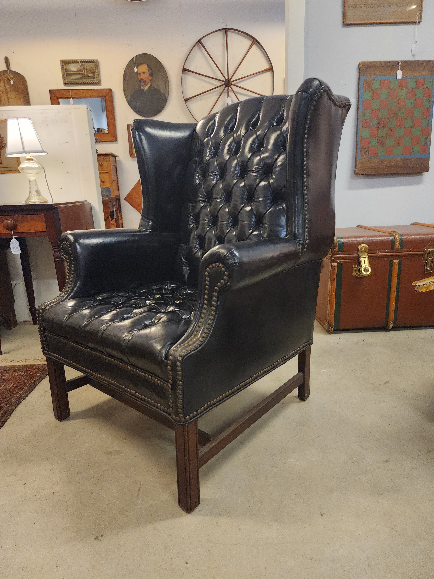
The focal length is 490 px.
the table lamp measured length ... 44 centimetres
the tufted chair back measured length ... 76 centimetres
the hanging tag with string located at (415, 42) measured length ... 23 centimetres
